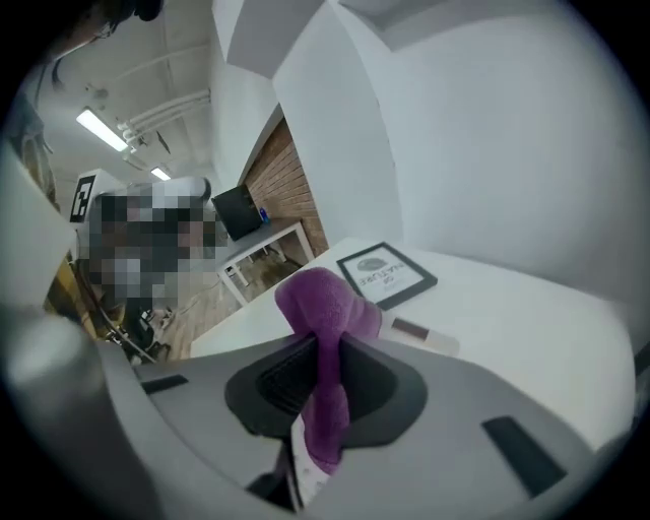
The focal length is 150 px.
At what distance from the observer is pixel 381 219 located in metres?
0.425

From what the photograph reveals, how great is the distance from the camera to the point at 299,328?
0.104 m

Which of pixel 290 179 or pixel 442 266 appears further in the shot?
pixel 290 179

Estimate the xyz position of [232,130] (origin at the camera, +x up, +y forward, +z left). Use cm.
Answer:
(133.3, 118.2, 99.2)

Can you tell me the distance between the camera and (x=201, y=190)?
0.125 meters

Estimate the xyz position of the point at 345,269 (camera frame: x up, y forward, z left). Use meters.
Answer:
(-0.031, 0.384, -0.048)

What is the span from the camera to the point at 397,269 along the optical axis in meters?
0.326

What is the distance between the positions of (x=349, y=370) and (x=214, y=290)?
3.490 m

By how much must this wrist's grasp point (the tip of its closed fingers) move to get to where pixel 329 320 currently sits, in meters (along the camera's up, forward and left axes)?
(0.010, -0.007, -0.009)

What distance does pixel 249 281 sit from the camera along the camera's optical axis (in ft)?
7.814

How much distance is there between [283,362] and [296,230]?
53.96 inches

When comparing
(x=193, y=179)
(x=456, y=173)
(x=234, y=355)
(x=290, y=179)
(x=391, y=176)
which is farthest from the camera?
(x=290, y=179)

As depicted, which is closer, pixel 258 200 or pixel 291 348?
pixel 291 348

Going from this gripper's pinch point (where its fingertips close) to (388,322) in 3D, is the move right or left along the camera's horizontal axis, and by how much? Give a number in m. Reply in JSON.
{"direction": "right", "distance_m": 0.077}

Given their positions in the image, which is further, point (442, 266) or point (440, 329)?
point (442, 266)

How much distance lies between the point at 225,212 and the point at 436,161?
5.764 ft

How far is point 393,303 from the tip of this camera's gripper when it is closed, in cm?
19.6

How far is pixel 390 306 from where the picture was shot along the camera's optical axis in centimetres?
25.2

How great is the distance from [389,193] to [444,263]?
0.706 ft

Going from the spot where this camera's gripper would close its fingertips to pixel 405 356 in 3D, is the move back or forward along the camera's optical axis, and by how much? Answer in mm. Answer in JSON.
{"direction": "back", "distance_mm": 43}

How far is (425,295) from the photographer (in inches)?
9.93

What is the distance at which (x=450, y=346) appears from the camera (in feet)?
0.358

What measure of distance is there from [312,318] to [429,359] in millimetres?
73

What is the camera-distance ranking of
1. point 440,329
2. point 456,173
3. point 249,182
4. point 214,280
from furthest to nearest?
point 214,280 → point 249,182 → point 456,173 → point 440,329

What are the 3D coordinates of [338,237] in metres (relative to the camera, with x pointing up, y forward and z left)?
(0.088, 0.658, -0.052)

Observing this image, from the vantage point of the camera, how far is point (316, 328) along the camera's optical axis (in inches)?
3.87

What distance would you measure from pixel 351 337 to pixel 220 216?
1779mm
